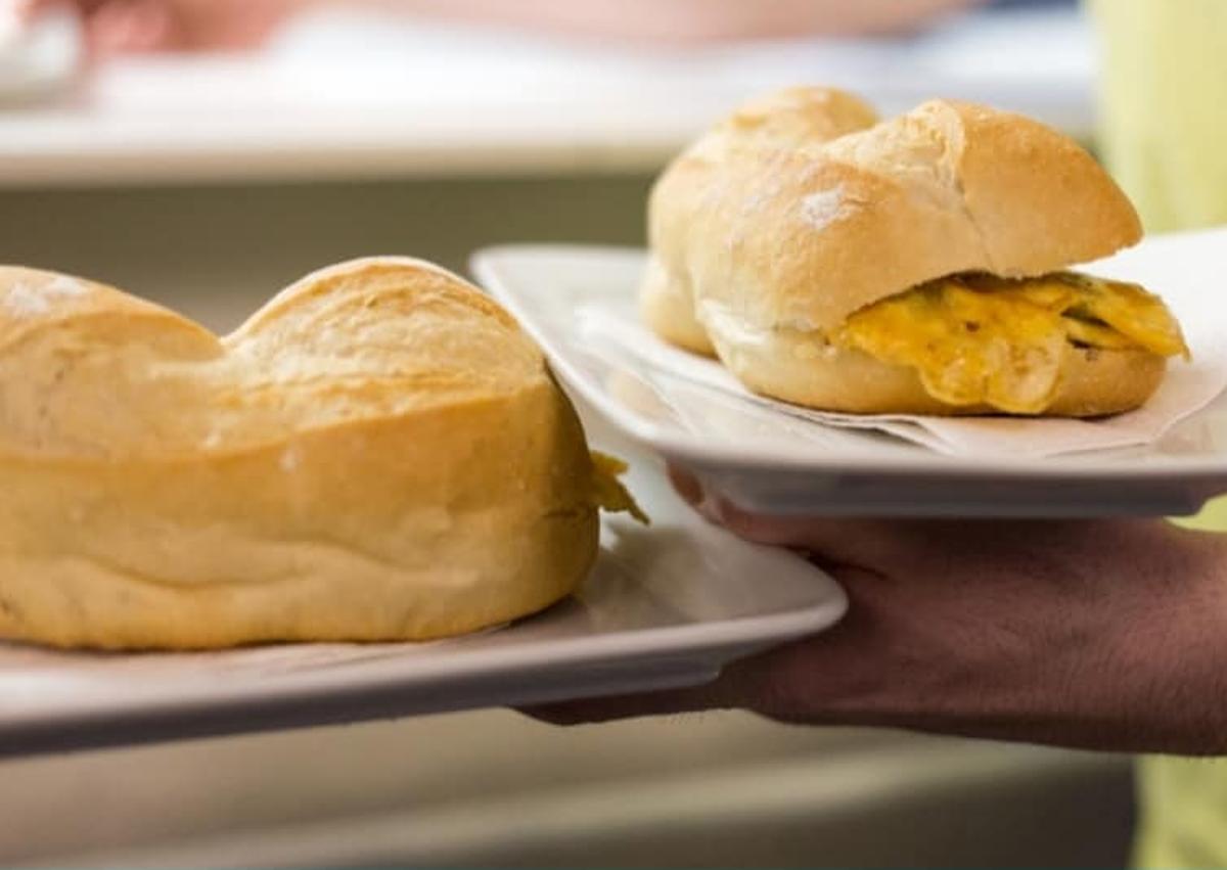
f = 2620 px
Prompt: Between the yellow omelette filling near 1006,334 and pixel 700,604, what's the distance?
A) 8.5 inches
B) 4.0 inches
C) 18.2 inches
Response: B) 4.0 inches

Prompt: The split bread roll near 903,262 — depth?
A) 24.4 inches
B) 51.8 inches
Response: A) 24.4 inches

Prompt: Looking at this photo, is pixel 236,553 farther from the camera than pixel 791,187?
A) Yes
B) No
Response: B) No

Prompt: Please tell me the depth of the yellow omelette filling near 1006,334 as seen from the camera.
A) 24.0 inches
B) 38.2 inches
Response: A) 24.0 inches

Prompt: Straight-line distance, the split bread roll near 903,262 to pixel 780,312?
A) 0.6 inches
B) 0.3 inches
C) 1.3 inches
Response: C) 1.3 inches

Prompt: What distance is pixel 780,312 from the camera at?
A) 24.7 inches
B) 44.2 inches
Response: A) 24.7 inches

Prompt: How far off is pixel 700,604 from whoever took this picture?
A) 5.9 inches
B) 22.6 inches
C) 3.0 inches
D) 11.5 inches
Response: B) 22.6 inches

